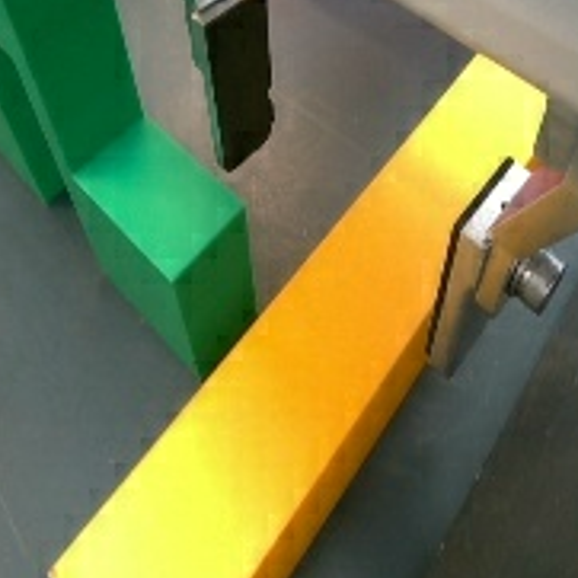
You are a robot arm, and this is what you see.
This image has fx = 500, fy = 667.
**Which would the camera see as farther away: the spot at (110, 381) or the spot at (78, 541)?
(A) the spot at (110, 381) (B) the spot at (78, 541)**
(A)

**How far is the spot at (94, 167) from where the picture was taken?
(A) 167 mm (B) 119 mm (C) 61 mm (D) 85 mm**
(A)

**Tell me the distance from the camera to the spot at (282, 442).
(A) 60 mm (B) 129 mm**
(B)

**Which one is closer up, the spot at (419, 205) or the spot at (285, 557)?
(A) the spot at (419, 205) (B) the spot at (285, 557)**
(B)

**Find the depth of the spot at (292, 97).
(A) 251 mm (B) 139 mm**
(A)

